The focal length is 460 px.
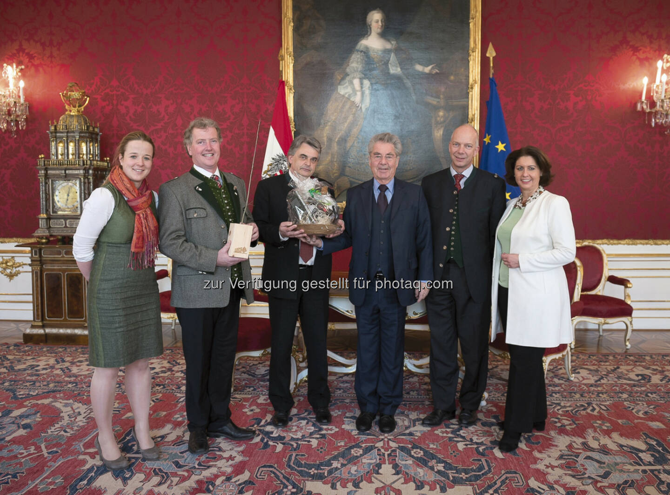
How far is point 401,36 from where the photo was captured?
5406mm

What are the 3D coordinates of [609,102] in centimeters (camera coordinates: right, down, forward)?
(333, -177, 556)

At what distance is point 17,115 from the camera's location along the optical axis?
18.7ft

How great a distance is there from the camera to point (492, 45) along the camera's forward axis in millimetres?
5453

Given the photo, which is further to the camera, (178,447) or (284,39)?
(284,39)

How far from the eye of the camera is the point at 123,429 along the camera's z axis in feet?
9.89

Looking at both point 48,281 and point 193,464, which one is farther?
point 48,281

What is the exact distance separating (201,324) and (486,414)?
6.88 ft

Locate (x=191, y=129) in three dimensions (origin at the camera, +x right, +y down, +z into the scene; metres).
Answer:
(-0.81, -0.67, 2.58)

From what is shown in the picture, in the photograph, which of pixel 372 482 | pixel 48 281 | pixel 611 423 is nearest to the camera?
pixel 372 482

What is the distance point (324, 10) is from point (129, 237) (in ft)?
13.8

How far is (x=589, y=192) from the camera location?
564cm

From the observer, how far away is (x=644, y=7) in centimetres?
549

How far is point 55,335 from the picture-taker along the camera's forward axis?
16.7 ft

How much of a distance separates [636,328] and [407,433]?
14.4ft

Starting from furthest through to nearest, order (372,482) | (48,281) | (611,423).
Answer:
(48,281)
(611,423)
(372,482)

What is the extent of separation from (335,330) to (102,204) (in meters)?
3.86

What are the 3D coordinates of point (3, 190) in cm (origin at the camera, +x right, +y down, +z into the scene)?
(-428, -74, 590)

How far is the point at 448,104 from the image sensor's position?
5.44 meters

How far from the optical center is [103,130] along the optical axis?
229 inches

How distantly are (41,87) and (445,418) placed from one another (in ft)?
20.2

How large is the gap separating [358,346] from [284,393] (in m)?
0.59
